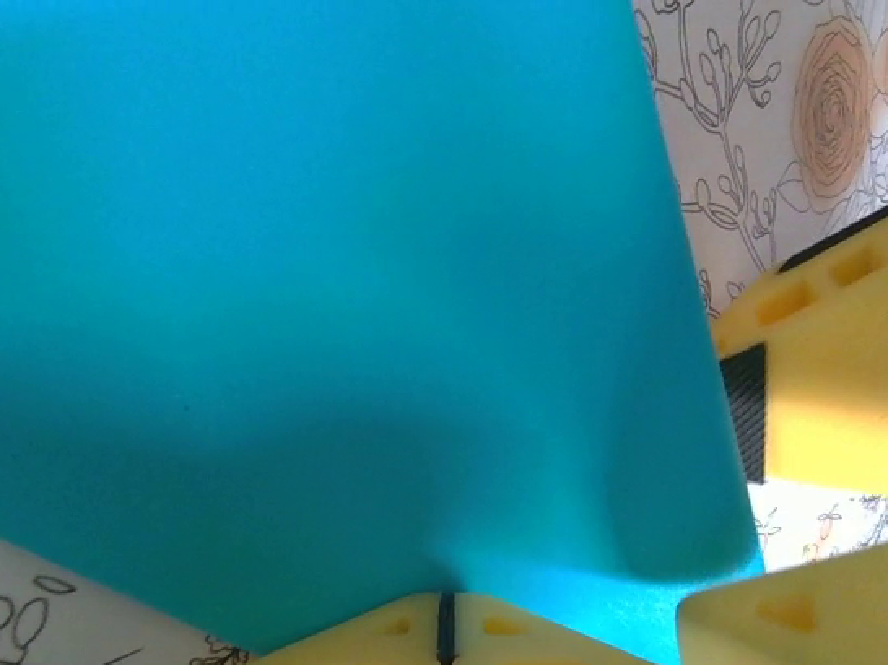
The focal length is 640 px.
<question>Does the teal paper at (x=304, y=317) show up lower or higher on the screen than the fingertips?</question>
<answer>Higher</answer>
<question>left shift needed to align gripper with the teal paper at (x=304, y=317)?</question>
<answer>Yes</answer>
